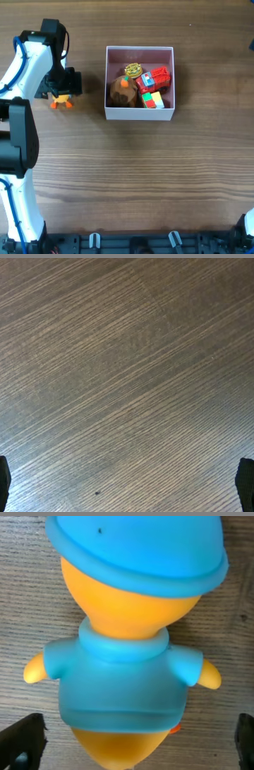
What distance is the duck at (130,650) from the robot's fingertips? Round it. Tell me briefly. The fingertips are 4cm from the duck at (130,650).
